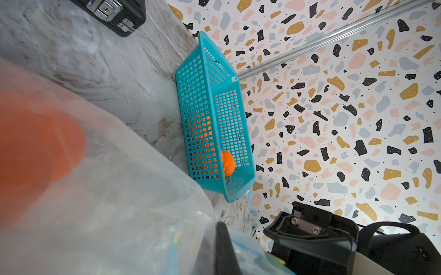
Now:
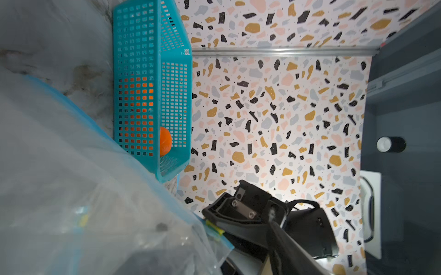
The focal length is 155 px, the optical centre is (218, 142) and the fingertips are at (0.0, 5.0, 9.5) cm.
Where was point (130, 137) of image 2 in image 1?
[199, 164]
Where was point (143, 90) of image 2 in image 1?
[203, 124]
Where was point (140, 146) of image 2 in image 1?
[208, 171]
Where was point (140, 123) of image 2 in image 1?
[205, 151]
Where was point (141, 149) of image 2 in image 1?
[209, 174]
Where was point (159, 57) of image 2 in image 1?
[210, 93]
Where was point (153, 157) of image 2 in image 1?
[219, 179]
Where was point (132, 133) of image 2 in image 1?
[200, 160]
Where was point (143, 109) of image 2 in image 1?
[206, 139]
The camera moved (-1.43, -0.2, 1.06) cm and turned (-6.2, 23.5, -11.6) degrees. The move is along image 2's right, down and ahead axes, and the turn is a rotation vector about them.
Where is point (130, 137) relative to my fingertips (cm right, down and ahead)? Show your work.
Same point in image 1: (199, 164)
Lens distortion: small
Corrected for the turn = (199, 164) rotated by (6.2, -23.5, 11.6) degrees = (125, 137)
Parallax in x = 125 - 130 = -5 px, too small to triangulate
Depth ≈ 28.5 cm
Right of the camera = (x - centre x) × depth / focal length = (130 - 218) × 28.5 / 155 = -16.2 cm
Down from the camera = (y - centre y) × depth / focal length = (137 - 142) × 28.5 / 155 = -0.9 cm
Offset = (right, down, depth) - fingertips = (-16.2, -0.9, 28.5) - (0.0, 5.0, 9.5) = (-16.2, -5.9, 19.0) cm
Would closing now pinch that exact spot? no
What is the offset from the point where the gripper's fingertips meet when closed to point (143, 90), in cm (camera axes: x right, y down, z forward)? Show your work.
Same point in image 1: (203, 124)
Lens distortion: small
Corrected for the turn = (203, 124) rotated by (6.2, -23.5, 11.6) degrees = (138, 93)
Parallax in x = 138 - 143 = -5 px, too small to triangulate
Depth ≈ 27.4 cm
Right of the camera ≈ -13.2 cm
Down from the camera ≈ -8.7 cm
Offset = (right, down, depth) - fingertips = (-13.2, -8.7, 27.4) - (0.0, 5.0, 9.5) = (-13.2, -13.7, 17.9) cm
Would closing now pinch that exact spot? no
